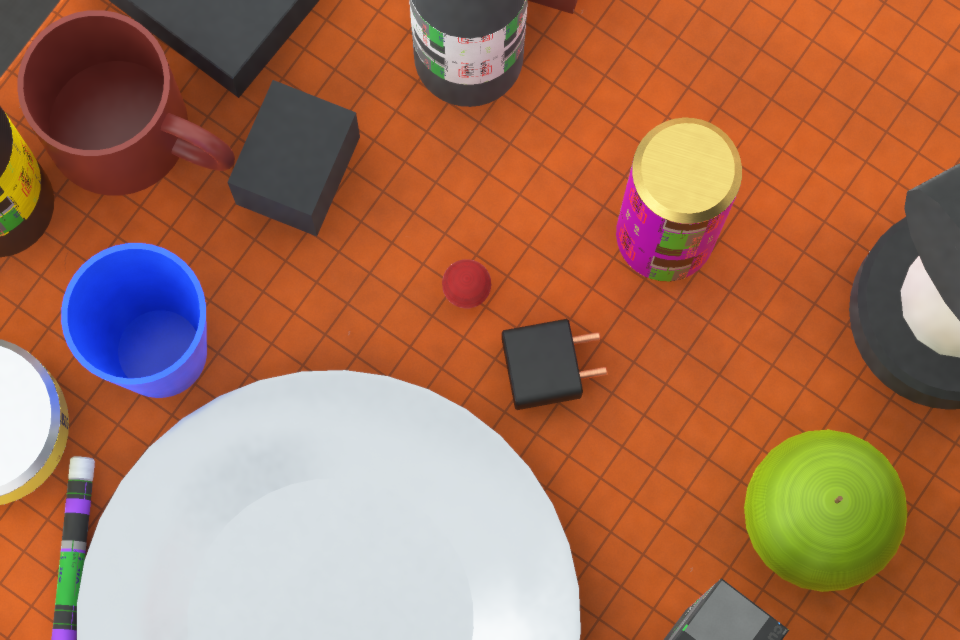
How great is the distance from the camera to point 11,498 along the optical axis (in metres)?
1.19

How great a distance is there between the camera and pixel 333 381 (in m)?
1.20

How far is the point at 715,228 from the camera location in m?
1.14

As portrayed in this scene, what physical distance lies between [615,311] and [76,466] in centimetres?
29.5

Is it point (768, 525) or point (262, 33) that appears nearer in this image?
point (768, 525)

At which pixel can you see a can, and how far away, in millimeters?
(677,198), 1105 millimeters

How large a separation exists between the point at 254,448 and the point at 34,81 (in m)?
0.22

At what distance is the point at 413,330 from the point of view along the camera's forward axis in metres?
1.23

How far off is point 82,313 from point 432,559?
22.1 centimetres

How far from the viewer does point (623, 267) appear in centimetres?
123.5

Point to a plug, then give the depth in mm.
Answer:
(545, 363), 1203 mm

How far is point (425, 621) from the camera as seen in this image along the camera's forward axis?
3.912ft

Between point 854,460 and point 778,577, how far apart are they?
92mm

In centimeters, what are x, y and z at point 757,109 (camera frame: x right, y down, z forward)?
(15.1, -11.4, 125.4)

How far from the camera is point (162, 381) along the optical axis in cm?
113.7

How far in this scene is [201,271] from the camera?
1.23 metres

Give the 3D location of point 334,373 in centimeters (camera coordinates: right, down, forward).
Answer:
(-7.6, 2.8, 120.1)

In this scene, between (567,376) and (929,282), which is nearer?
(929,282)
